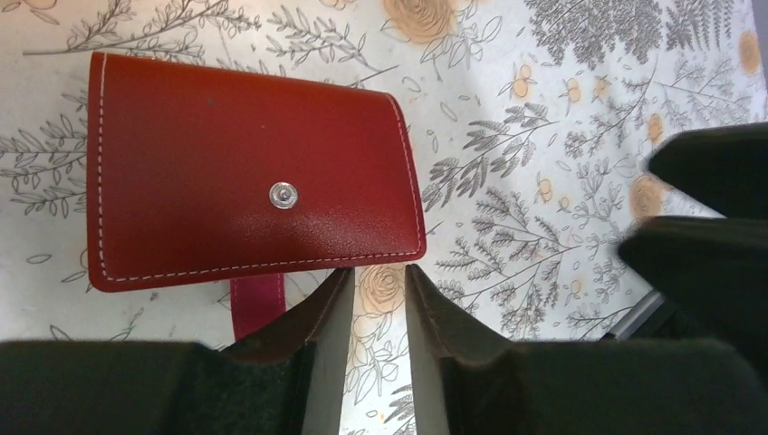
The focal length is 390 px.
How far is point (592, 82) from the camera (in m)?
0.255
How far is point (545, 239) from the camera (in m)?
0.235
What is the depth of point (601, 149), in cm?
26.0
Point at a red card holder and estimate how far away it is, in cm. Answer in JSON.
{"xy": [206, 133], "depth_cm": 11.9}
